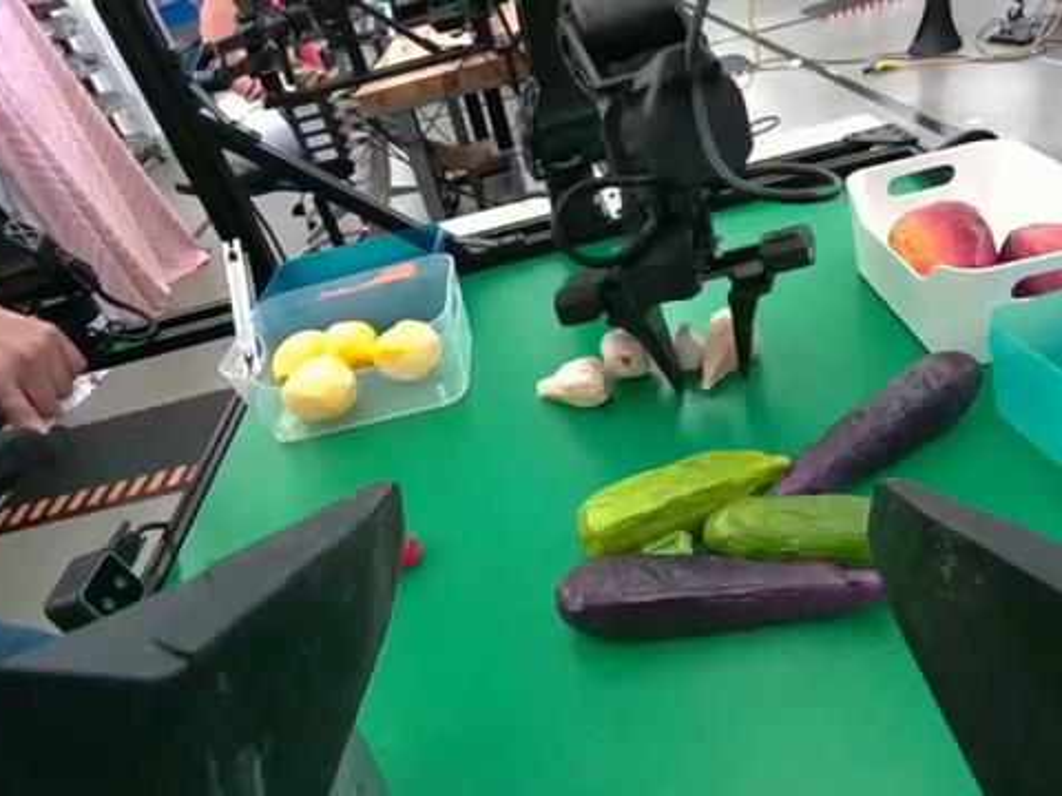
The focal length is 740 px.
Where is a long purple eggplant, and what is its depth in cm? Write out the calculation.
Pixel: (925, 399)
Edge pixels: (859, 407), (898, 458)
Span in the image = √((898 − 859)² + (458 − 407)²) = 64 px
Physical span ≈ 3.8 cm
Depth = focal length × physical span ÷ span in the image = 740 × 3.8 ÷ 64 = 43.9 cm
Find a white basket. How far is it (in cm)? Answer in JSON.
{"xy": [1014, 184], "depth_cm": 60.3}
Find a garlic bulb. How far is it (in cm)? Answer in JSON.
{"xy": [576, 385], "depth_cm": 58.1}
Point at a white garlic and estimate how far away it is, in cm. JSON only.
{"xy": [625, 354], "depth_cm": 58.3}
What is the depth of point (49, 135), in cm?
328.4
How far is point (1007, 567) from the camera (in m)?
0.080
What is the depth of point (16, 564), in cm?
246.4
